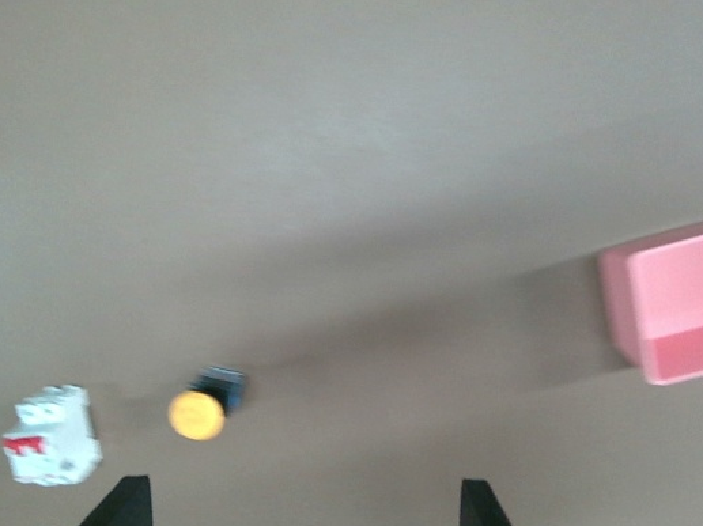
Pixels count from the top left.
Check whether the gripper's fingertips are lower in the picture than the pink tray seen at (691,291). Yes
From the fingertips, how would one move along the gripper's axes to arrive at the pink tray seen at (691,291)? Right by 32 cm, up by 3 cm and forward by 30 cm
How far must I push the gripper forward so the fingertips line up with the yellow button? 24 cm
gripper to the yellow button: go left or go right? Left
